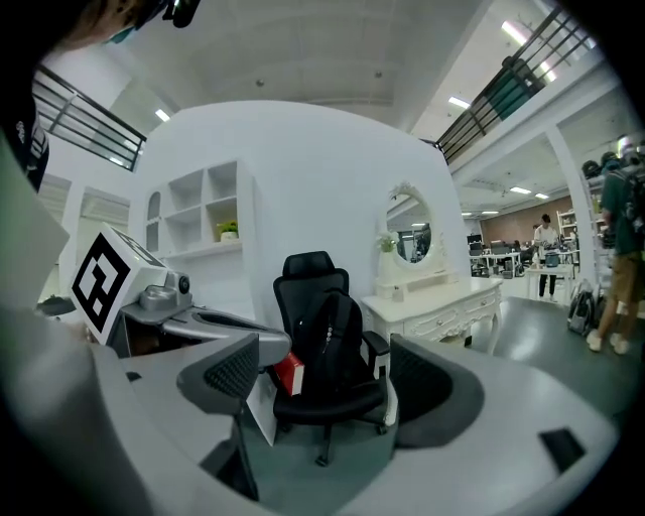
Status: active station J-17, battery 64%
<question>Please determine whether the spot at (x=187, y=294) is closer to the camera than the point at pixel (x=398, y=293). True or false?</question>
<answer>true</answer>
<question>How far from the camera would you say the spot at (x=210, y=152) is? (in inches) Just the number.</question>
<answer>43.3</answer>
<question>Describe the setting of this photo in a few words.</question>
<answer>A large indoor office or workshop</answer>
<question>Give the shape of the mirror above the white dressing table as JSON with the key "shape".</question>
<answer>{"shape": "oval"}</answer>
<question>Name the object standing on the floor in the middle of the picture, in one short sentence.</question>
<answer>It is a black office chair with a headrest.</answer>
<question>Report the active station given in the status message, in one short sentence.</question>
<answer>The active station is J-17.</answer>
